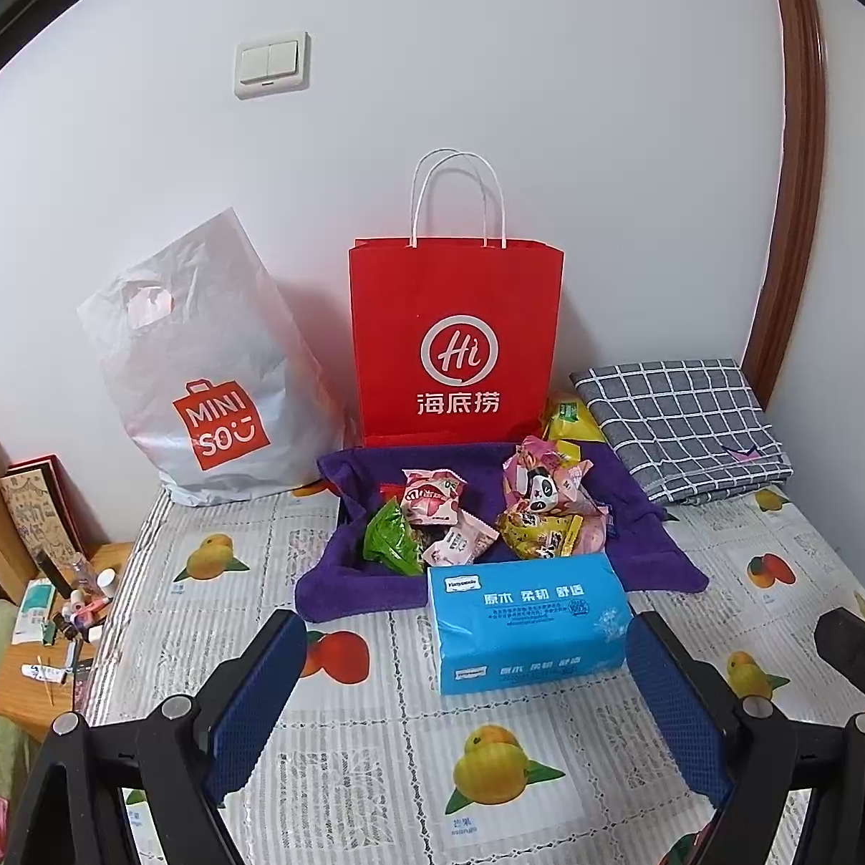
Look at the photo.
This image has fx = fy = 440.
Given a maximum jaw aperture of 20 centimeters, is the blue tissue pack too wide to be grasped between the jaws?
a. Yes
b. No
b. No
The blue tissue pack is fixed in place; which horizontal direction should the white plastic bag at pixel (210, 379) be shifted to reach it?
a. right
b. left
a. right
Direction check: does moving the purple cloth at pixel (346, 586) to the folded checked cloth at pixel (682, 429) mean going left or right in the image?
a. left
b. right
b. right
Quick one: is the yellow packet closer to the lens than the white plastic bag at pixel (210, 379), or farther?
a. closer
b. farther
b. farther
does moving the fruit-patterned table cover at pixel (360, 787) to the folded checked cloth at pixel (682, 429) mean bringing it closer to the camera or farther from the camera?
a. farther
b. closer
a. farther
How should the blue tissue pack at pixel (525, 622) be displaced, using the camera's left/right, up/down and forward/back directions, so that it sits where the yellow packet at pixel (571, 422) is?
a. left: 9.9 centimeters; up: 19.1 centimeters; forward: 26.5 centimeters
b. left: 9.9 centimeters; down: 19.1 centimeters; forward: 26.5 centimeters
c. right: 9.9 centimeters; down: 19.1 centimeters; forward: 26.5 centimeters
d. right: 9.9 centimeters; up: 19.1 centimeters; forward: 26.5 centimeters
d. right: 9.9 centimeters; up: 19.1 centimeters; forward: 26.5 centimeters
